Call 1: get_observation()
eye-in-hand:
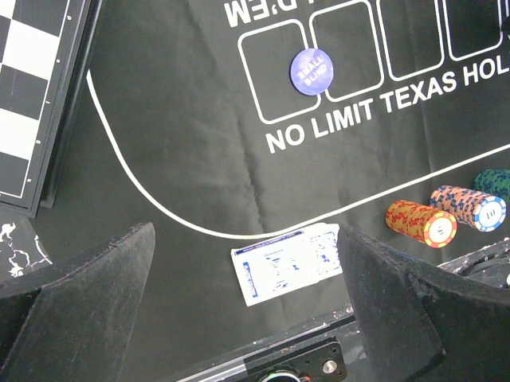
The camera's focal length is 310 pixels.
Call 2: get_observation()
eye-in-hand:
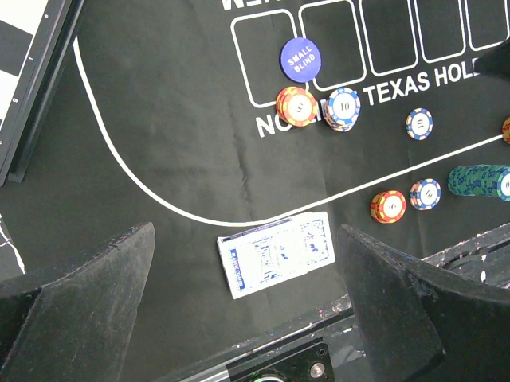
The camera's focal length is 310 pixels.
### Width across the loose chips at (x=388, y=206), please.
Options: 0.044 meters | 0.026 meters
0.044 meters

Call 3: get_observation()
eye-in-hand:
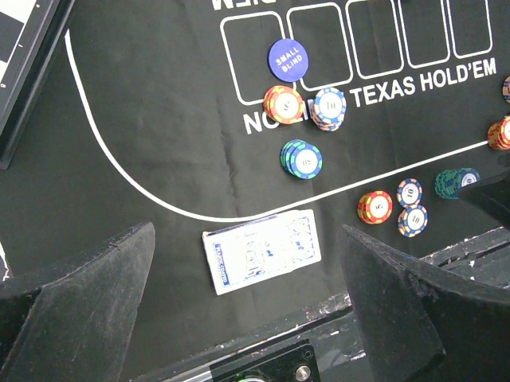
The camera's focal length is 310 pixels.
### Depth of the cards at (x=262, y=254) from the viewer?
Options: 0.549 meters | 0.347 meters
0.347 meters

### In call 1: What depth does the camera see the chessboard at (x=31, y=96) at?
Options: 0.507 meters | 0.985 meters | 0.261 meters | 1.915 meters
0.261 meters

